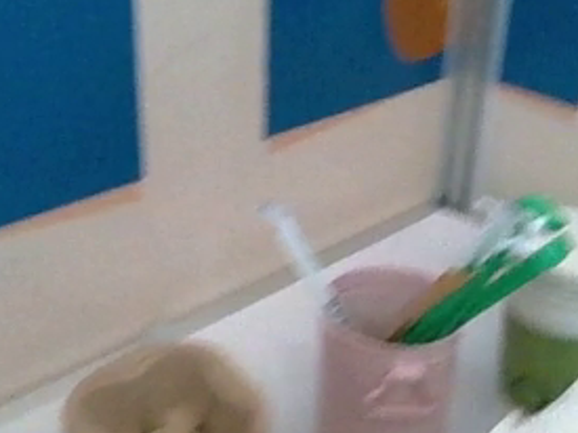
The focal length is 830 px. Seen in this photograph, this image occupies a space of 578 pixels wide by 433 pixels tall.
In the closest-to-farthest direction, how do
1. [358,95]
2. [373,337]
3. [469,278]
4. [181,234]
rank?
[469,278], [373,337], [181,234], [358,95]

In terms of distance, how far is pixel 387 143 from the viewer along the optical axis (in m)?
0.85

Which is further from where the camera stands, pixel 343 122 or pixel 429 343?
pixel 343 122

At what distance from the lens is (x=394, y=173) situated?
88.2 cm

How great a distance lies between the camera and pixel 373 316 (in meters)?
0.57

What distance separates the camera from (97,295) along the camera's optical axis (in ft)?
2.18

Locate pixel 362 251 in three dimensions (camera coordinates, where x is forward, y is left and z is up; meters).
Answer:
(0.814, -0.072, -0.033)

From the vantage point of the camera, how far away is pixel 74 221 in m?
0.62

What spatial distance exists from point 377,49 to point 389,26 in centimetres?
2.6

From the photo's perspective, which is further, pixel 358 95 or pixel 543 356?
pixel 358 95

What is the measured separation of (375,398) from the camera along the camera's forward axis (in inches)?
20.11

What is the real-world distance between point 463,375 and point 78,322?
0.999 feet

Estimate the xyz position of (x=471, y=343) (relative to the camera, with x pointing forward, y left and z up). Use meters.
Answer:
(0.685, -0.149, -0.103)

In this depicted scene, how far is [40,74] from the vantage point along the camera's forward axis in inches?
21.80

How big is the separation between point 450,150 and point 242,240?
0.29 metres

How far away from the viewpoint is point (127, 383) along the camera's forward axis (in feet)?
1.66

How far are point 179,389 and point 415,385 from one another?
0.15 meters

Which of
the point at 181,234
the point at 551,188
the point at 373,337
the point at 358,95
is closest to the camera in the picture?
the point at 373,337

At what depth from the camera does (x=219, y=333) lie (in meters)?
0.69

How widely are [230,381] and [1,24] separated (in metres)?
0.27

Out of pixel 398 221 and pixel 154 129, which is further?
pixel 398 221

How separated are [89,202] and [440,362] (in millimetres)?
286

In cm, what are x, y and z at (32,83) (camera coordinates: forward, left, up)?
(55.2, 17.3, 9.0)
